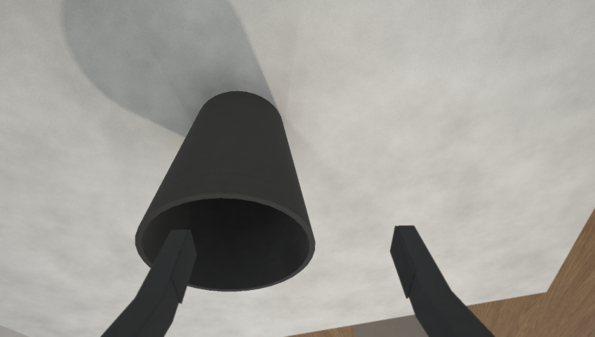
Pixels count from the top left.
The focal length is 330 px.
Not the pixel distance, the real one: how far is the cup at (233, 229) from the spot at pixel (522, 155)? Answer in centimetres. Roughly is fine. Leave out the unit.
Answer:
25
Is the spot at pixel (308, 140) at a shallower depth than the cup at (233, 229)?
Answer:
no
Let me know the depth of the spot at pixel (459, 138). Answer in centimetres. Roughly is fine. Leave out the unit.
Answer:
27
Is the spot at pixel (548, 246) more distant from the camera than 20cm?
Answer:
yes
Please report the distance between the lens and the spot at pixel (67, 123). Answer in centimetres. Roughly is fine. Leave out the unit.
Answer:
23
